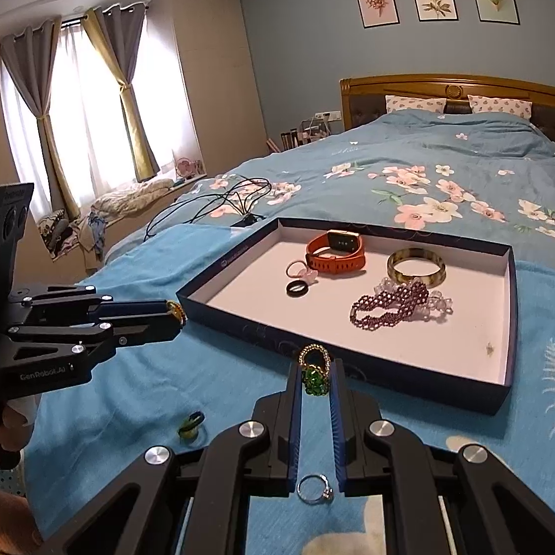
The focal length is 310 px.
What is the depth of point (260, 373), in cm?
22.9
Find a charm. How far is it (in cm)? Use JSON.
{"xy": [314, 378], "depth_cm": 12.9}
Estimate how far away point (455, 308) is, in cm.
25.1
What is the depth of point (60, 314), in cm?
15.7
